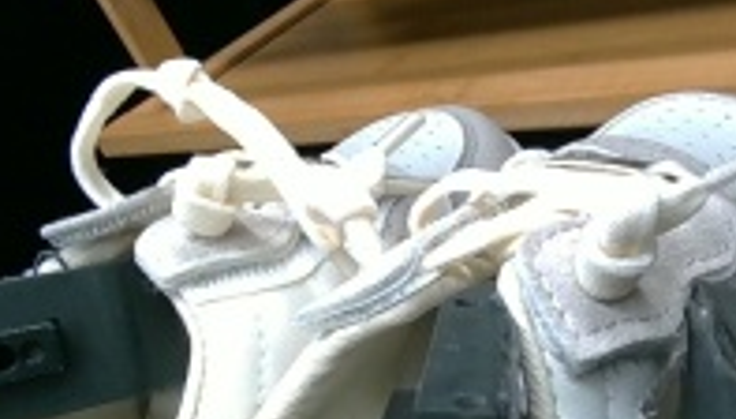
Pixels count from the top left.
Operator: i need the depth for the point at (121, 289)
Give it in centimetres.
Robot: 14.7 cm
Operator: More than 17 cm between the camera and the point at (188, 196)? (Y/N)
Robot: N
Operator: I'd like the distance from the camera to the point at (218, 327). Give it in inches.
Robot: 4.3 in
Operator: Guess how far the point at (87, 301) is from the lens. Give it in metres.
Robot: 0.145 m
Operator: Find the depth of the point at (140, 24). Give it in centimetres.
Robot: 38.5 cm
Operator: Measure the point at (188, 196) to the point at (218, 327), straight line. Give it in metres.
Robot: 0.022 m
